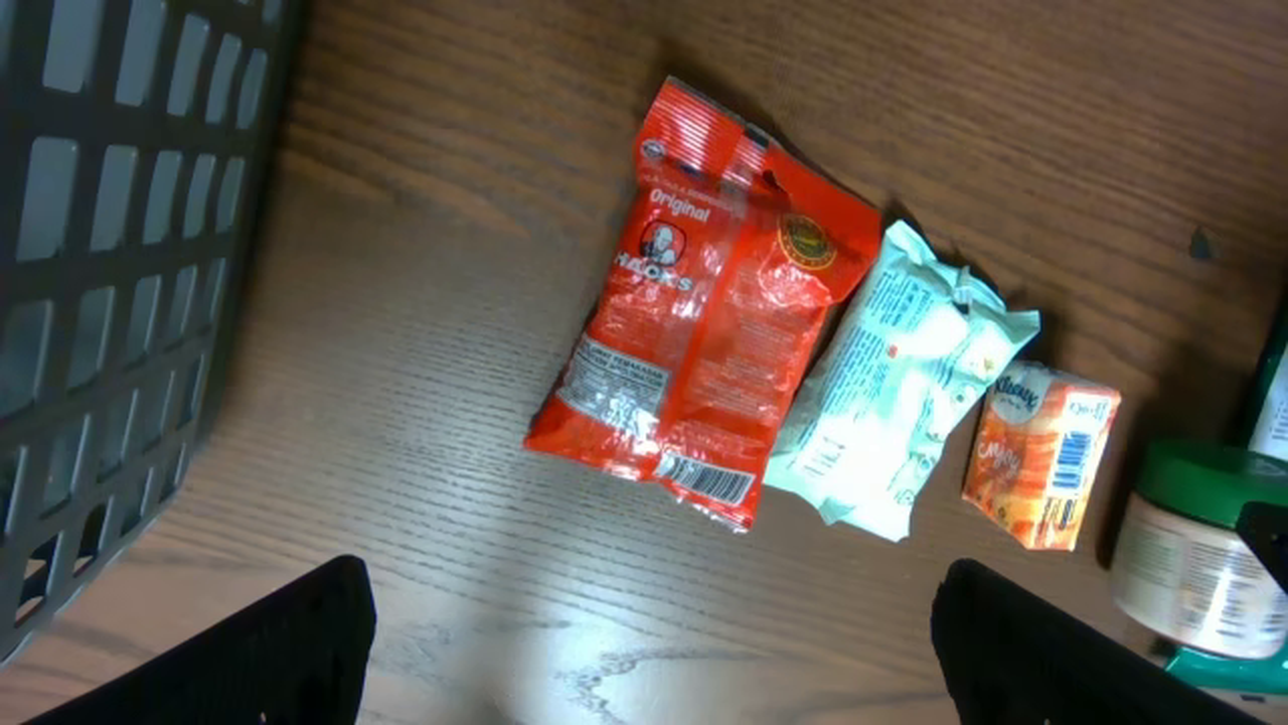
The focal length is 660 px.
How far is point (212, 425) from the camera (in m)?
0.295
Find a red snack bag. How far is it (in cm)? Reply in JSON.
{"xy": [749, 242], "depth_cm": 25.9}
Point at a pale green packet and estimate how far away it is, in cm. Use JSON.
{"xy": [928, 343], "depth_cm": 28.4}
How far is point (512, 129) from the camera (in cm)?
27.6
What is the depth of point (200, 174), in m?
0.198
